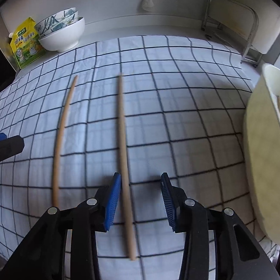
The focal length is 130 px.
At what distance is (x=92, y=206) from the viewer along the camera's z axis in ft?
0.222

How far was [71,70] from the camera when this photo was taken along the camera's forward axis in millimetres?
206

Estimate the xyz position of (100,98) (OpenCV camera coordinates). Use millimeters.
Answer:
(-53, -57, 170)

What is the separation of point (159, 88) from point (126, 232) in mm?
181

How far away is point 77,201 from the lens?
11.7 centimetres

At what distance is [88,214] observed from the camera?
0.061 m

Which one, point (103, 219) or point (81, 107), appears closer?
point (103, 219)

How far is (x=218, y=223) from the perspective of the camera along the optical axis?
56mm

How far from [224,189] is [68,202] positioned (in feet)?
0.563

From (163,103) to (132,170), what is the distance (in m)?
0.092

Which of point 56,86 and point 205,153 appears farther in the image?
point 56,86

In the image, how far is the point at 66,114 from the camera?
0.527 feet

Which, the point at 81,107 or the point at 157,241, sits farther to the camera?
the point at 81,107

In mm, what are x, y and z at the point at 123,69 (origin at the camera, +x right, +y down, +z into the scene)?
(-27, -117, 195)

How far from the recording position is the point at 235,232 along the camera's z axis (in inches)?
1.73

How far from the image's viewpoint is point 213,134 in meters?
0.143

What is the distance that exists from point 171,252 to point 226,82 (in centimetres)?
26.1
